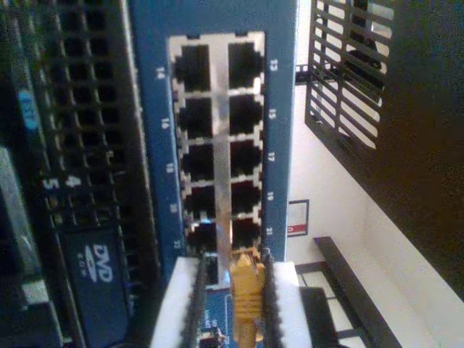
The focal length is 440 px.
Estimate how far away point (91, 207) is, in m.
0.122
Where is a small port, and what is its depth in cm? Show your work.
Location: (245, 110)
Edge pixels: (246, 95), (246, 133)
Size in pixels = 133 - 95 = 38 px
Physical size ≈ 1.2 cm
Distance from the camera = focal length · physical size / size in pixels = 440 · 1.2 / 38 = 13.9 cm
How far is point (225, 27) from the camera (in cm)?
11.9
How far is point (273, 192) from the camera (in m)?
0.146
